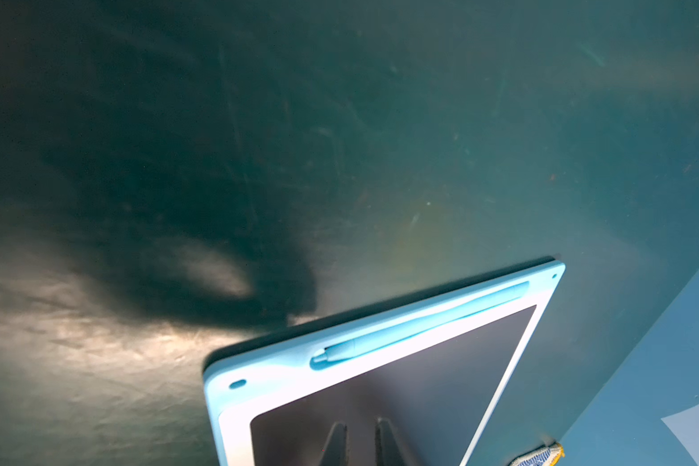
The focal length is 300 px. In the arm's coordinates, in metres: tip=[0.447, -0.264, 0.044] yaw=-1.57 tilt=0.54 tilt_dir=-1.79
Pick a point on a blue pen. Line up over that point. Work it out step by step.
Blue pen: at (420, 323)
Going straight down, the gripper lands at: (334, 361)
Error right in the image ~ 0.039 m
Error up in the image ~ -0.002 m
Image right, in the arm's axes = (cos(yaw), sin(yaw)) = (cos(-1.57), sin(-1.57)) = (0.001, -1.000)
Image up, in the arm's axes = (-sin(yaw), cos(yaw)) = (1.000, 0.001)
Move = error right * image right + error up * image up = 0.039 * (0.001, -1.000) + (-0.002) * (1.000, 0.001) = (-0.002, -0.039) m
New position = tip + move = (0.447, -0.264) + (-0.002, -0.039) = (0.445, -0.303) m
Length of the move = sqrt((-0.002)**2 + (-0.039)**2) = 0.039 m
Already lined up (within 0.02 m)? 0.039 >= 0.02, so no
